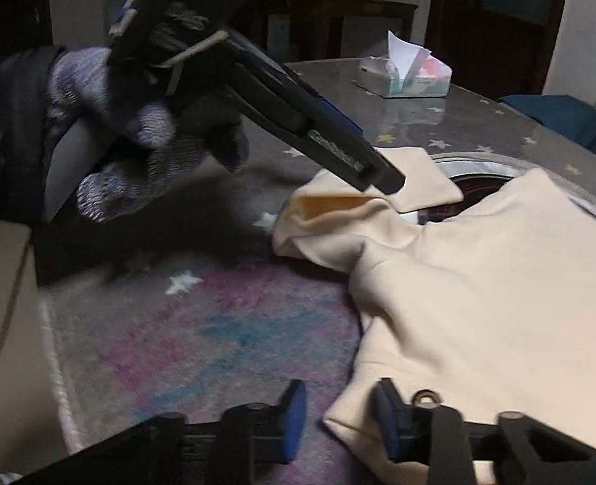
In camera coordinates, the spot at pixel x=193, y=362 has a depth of 0.19 meters.
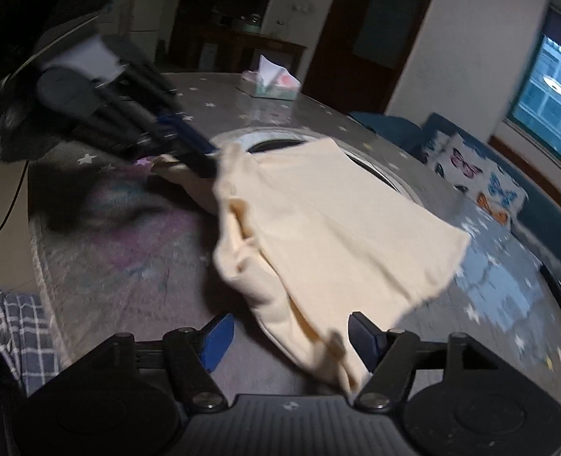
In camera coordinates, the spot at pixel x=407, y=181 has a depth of 0.46 meters.
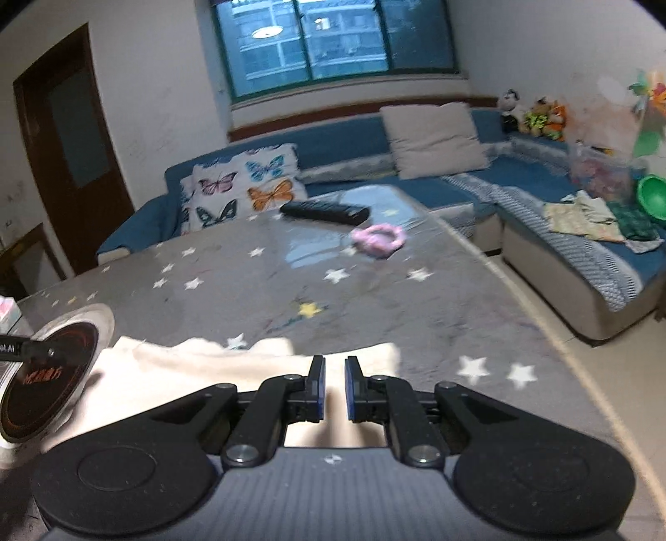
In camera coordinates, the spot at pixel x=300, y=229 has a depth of 0.45 meters.
